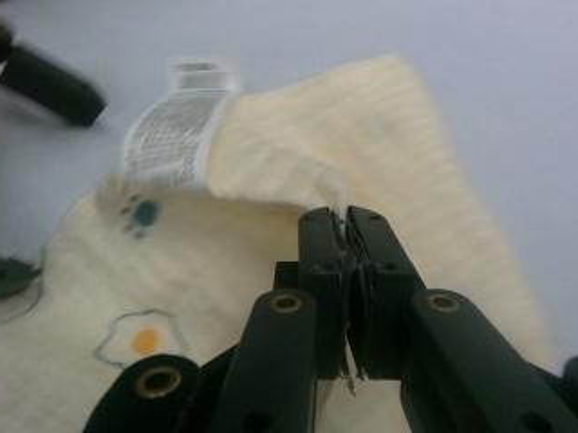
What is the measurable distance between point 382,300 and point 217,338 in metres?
0.060

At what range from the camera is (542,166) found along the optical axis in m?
0.196

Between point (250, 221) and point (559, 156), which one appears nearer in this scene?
point (250, 221)

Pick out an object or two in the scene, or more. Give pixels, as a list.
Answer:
- label [170, 130]
- cloth [374, 136]

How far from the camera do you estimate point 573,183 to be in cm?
19.1

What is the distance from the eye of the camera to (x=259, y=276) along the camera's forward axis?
13.4 cm

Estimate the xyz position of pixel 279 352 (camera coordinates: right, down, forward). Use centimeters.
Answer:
(-0.1, 2.0, 5.9)

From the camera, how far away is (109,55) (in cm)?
22.9

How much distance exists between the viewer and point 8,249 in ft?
0.537

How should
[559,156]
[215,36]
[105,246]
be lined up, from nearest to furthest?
[105,246], [559,156], [215,36]

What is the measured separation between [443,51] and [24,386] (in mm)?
262

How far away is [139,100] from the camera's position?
0.211m

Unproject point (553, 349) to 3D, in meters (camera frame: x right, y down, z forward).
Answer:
(0.101, 0.051, 0.145)

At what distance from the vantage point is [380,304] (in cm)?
7.6

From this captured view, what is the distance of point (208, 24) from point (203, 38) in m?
0.015

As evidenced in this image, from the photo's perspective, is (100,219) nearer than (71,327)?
No

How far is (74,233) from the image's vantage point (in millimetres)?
160

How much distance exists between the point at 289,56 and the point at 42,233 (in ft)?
0.525
